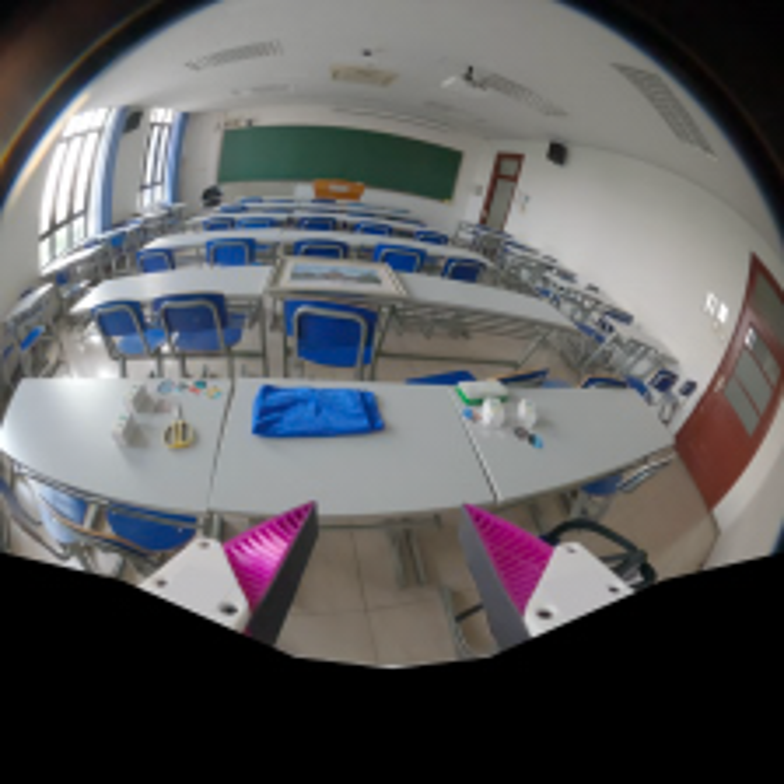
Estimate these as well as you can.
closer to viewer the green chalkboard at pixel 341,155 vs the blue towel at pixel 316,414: the blue towel
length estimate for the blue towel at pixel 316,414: 30.5 centimeters
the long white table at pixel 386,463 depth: 65.5 centimeters
